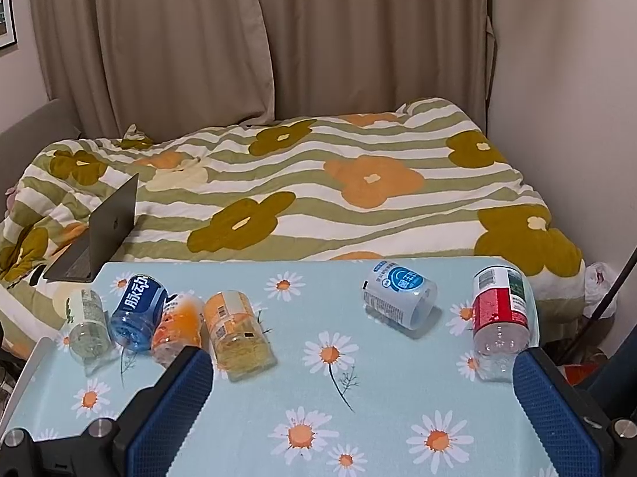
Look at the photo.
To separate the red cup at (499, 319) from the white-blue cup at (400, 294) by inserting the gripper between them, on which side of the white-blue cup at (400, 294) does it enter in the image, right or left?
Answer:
Right
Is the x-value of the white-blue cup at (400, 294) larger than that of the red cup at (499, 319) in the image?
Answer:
No
